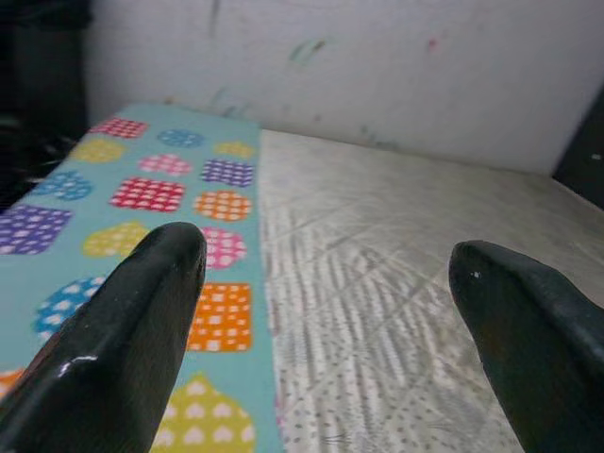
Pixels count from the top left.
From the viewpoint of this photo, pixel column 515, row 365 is 7.4 centimetres away.
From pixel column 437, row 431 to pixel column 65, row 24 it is 110.3 centimetres.
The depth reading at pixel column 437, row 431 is 47.4 centimetres.
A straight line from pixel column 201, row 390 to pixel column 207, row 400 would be 1.6 centimetres long.
